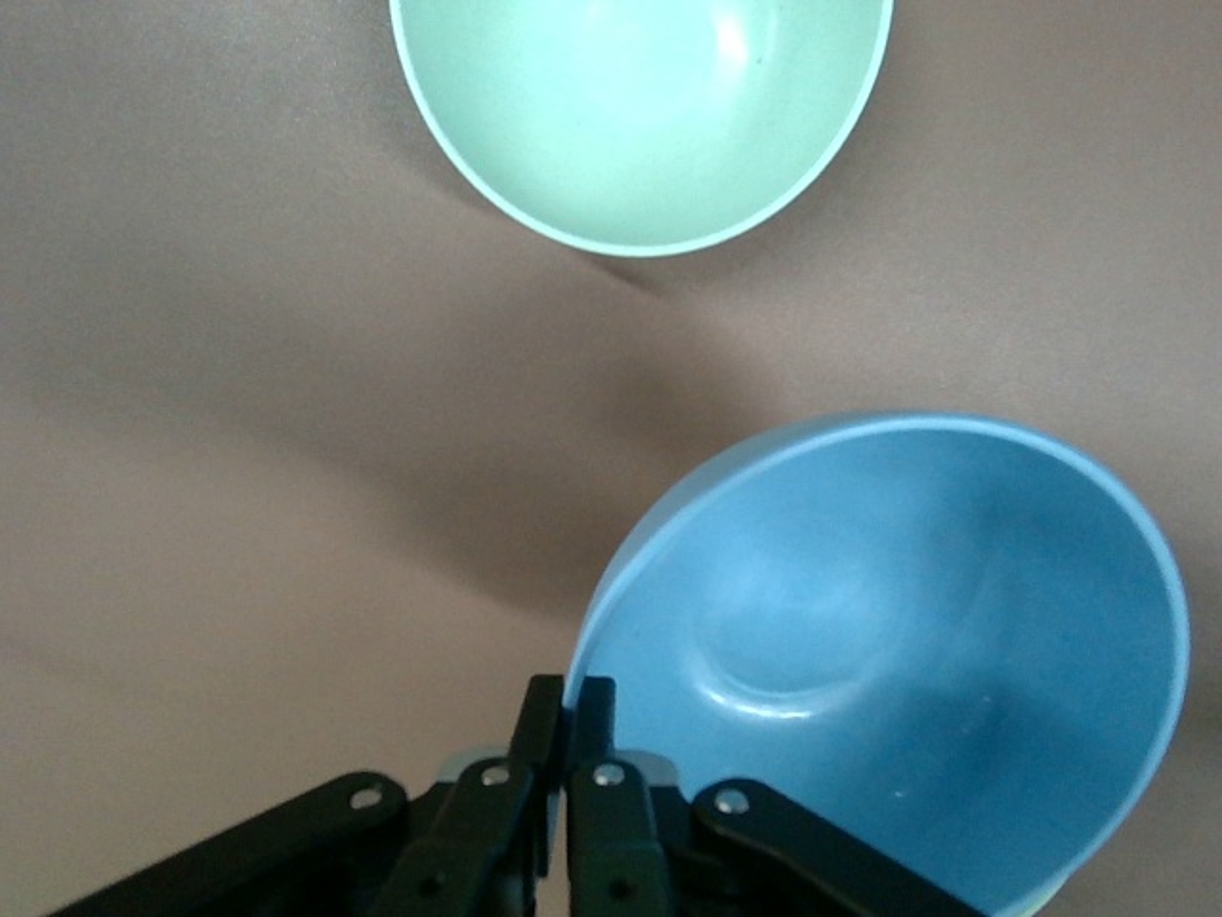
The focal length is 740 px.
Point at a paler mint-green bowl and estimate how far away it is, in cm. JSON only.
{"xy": [638, 128], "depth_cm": 25.0}
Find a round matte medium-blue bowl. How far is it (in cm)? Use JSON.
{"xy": [909, 621], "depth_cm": 19.6}
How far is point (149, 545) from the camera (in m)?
0.294
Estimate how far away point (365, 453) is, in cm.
28.4
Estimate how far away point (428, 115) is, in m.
0.202
